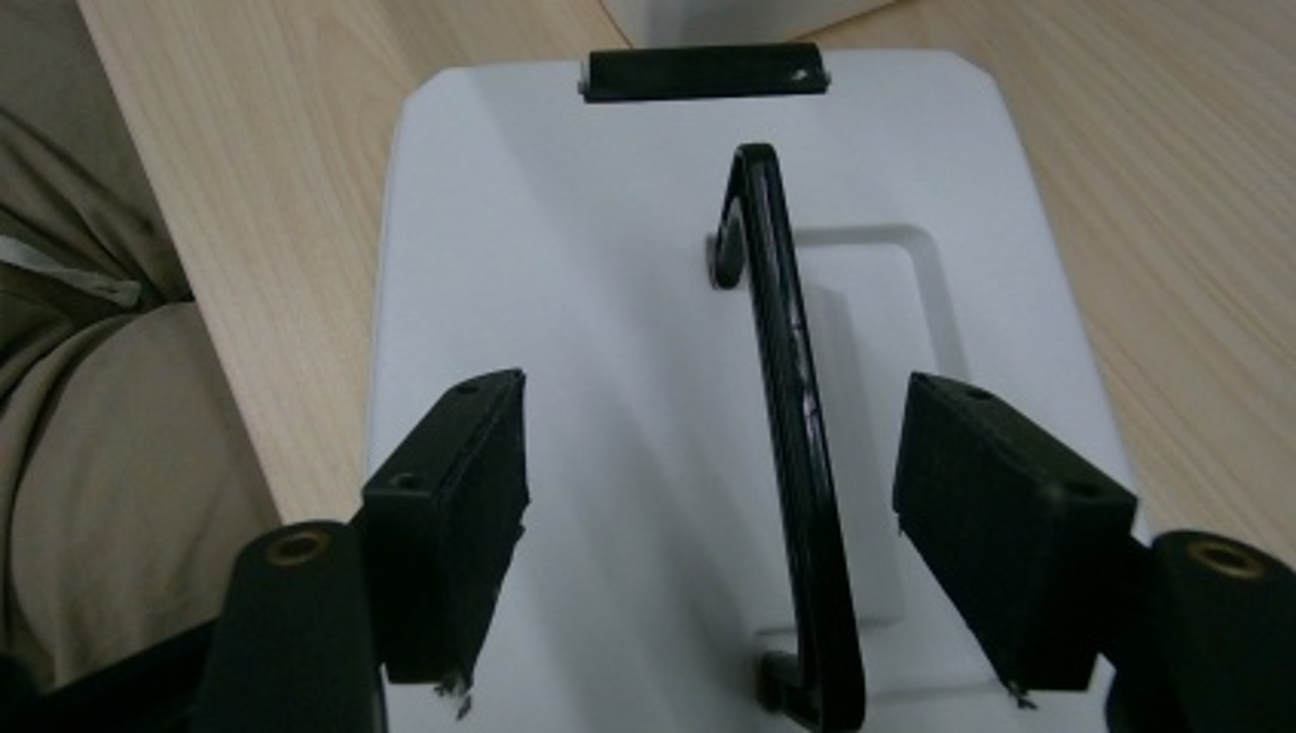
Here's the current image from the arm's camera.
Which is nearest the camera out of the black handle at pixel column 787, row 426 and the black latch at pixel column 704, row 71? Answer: The black handle is in front.
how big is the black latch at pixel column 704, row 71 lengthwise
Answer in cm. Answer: It measures roughly 6.8cm.
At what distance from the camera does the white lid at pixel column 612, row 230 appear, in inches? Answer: I'd say 6.7in.
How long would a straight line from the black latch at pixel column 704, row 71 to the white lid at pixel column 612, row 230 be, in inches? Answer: I get 2.3in.
